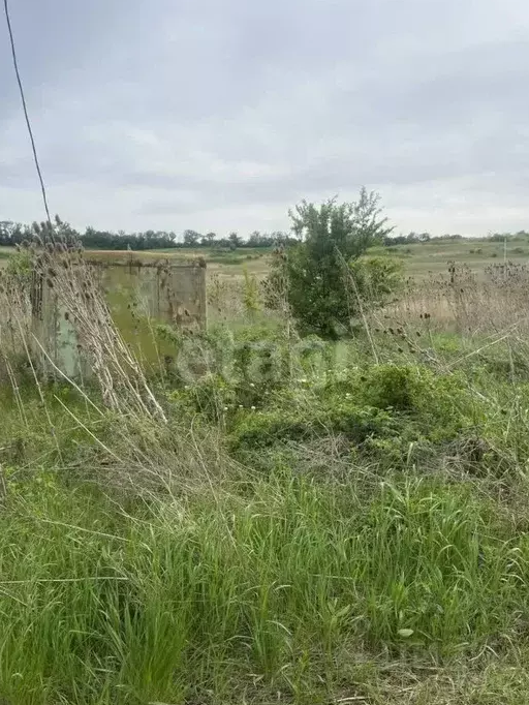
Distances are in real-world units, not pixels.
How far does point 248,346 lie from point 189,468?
2151 mm

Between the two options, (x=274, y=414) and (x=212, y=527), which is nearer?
(x=212, y=527)

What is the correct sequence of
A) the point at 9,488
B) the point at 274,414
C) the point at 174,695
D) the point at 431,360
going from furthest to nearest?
1. the point at 431,360
2. the point at 274,414
3. the point at 9,488
4. the point at 174,695

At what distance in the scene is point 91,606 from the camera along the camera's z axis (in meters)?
2.43

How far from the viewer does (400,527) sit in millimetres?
2924

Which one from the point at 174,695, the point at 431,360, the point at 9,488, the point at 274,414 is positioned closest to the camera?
the point at 174,695

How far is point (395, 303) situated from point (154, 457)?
6061mm

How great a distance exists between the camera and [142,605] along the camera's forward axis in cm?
243

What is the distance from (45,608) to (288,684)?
0.99 meters

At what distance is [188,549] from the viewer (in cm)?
271

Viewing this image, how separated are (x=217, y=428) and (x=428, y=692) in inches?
88.2

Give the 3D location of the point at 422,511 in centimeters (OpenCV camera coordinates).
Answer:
(79, 80, 302)

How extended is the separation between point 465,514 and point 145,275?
5128 millimetres

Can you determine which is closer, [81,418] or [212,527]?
[212,527]

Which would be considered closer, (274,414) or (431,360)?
(274,414)

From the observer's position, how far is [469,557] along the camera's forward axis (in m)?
2.84

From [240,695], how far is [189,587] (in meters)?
0.48

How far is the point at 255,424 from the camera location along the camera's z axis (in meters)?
4.17

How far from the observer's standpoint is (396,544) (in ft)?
9.44

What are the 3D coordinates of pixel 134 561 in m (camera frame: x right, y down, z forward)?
(-0.57, 0.92, 2.62)

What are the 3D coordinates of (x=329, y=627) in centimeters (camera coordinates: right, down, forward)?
(26, 112, 244)

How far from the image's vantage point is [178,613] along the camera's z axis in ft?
7.90

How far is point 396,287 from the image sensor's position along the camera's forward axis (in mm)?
10045
